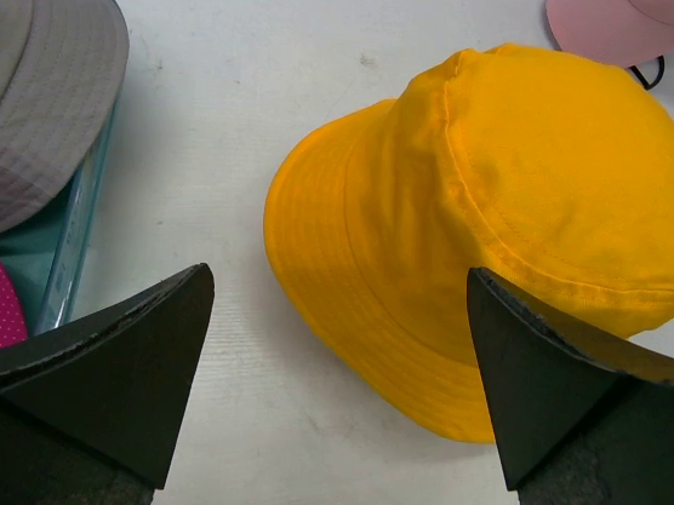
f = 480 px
- After rotating the image 360 degrees, is the grey bucket hat seen at (x=34, y=105) on the left or right of the yellow bucket hat seen at (x=506, y=214)? Answer in JSON.
- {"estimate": "left"}
- Suppose this photo were printed on window glass so it reads correctly from indoors. Seen from outdoors, is the grey bucket hat seen at (x=34, y=105) to the right or left of the yellow bucket hat seen at (x=506, y=214)? Answer in JSON.
- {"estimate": "right"}
- If a curtain were drawn across the photo starting from the right edge, would the translucent teal tray seen at (x=87, y=202) be hidden before the centre is? Answer in JSON.
- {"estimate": "no"}
- If a level laser beam moves upward across the image from its bottom, which of the yellow bucket hat seen at (x=506, y=214) or the grey bucket hat seen at (x=34, y=105) does it cross first? Answer in JSON.
- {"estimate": "the yellow bucket hat"}
- Suppose we store range-from-camera for the grey bucket hat seen at (x=34, y=105) and the yellow bucket hat seen at (x=506, y=214). Which gets the maximum of the two ranges, the yellow bucket hat seen at (x=506, y=214) or the grey bucket hat seen at (x=34, y=105)? Answer in JSON.
- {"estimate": "the grey bucket hat"}
- Is the sign of range_to(the yellow bucket hat seen at (x=506, y=214)) minus range_to(the grey bucket hat seen at (x=34, y=105)) positive or negative? Answer in JSON.
- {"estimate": "negative"}
